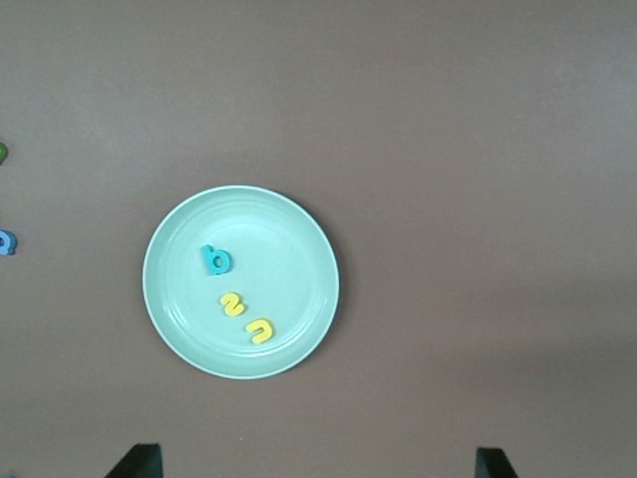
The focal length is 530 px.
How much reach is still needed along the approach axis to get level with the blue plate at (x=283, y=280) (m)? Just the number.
0.394
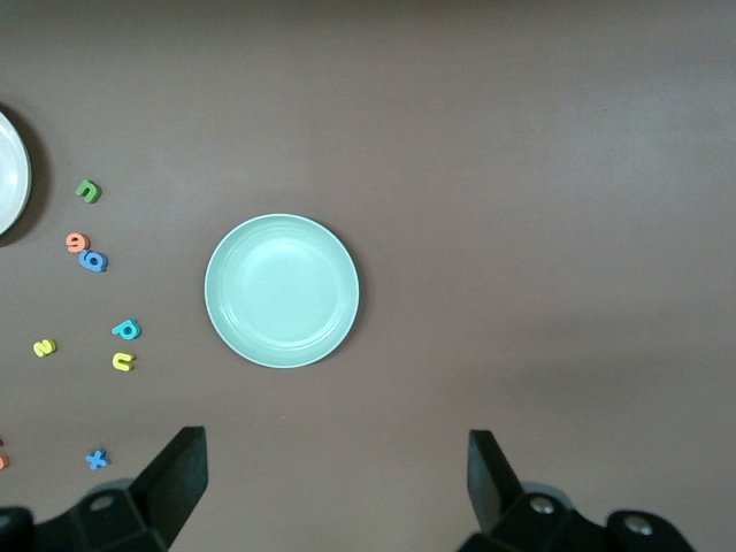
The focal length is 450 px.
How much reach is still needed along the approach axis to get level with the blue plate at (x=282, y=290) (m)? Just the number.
0.425
